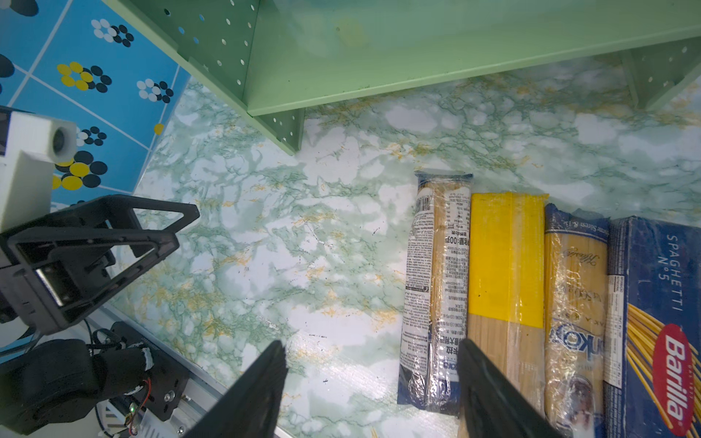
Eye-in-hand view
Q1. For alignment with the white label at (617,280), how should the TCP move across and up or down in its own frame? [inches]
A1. Right 10.1 in / down 3.2 in

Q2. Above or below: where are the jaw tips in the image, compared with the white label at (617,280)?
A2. Below

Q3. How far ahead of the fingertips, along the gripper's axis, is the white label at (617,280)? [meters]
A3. 0.135 m

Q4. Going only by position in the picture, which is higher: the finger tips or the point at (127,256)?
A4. The point at (127,256)

